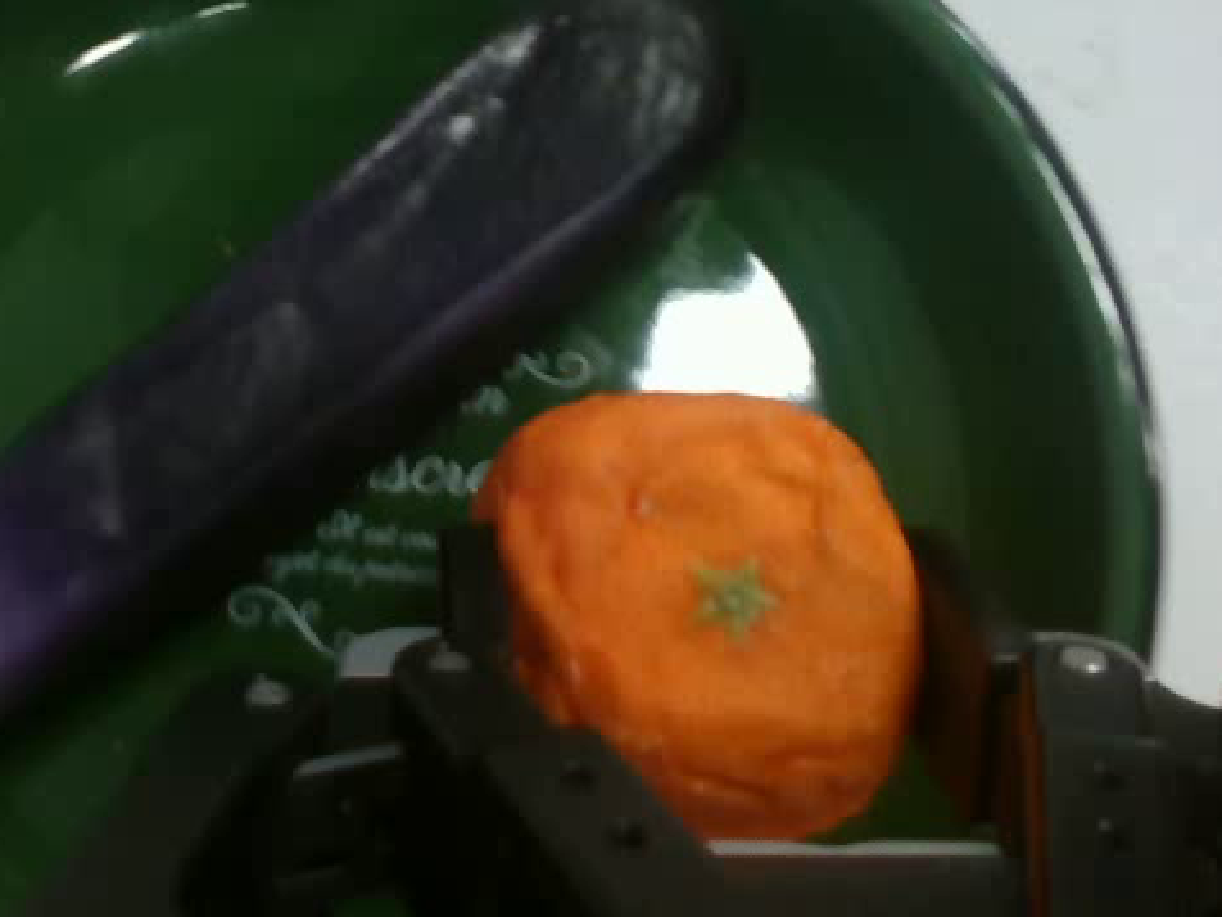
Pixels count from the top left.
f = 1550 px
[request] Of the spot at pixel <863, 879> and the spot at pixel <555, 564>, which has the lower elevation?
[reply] the spot at pixel <555, 564>
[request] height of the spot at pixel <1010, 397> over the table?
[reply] 19 millimetres
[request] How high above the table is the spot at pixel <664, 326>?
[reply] 0 millimetres
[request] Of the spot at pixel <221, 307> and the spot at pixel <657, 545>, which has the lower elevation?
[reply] the spot at pixel <221, 307>
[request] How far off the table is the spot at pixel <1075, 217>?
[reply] 32 millimetres
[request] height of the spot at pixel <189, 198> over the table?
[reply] 0 millimetres
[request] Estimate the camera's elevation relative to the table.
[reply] 249 millimetres
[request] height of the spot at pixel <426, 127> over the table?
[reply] 33 millimetres
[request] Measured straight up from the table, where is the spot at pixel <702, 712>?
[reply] 82 millimetres
